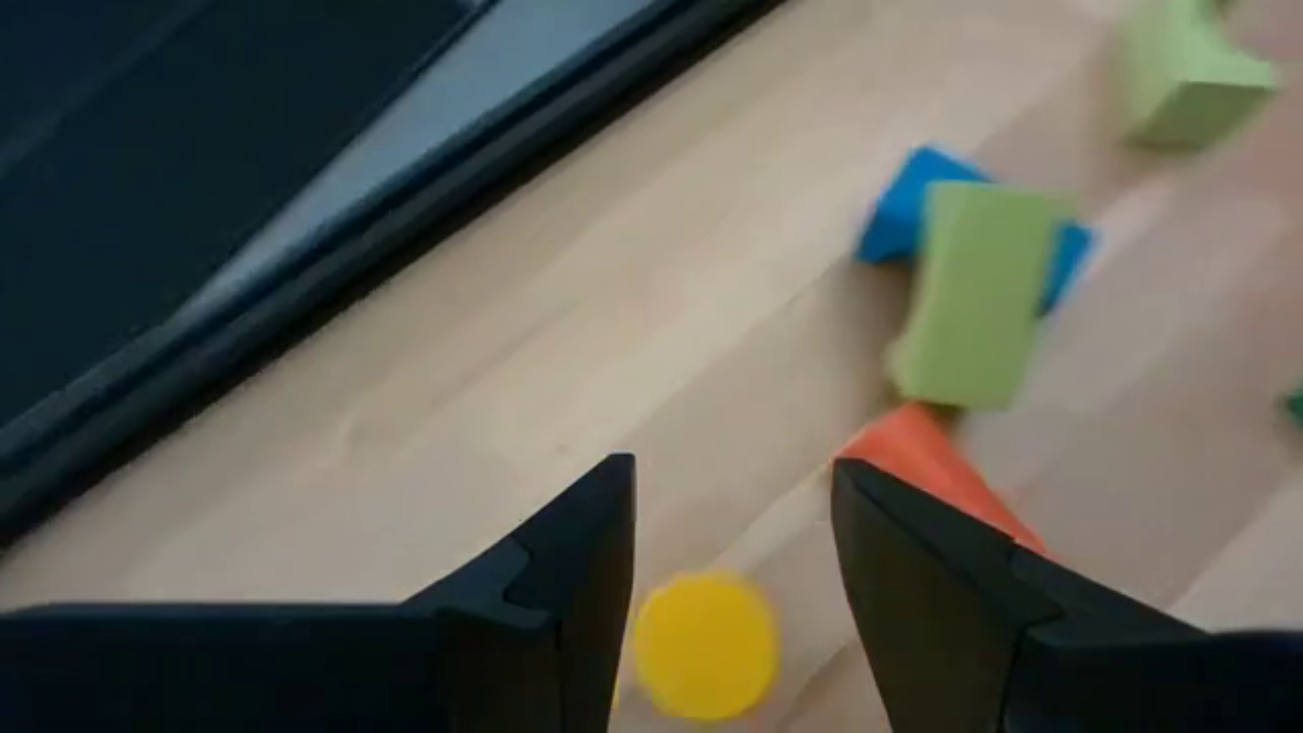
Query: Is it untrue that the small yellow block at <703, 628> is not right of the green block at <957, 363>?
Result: no
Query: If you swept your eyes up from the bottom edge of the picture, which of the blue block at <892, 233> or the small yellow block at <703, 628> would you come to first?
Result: the small yellow block
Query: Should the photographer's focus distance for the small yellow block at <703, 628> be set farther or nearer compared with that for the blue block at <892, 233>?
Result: nearer
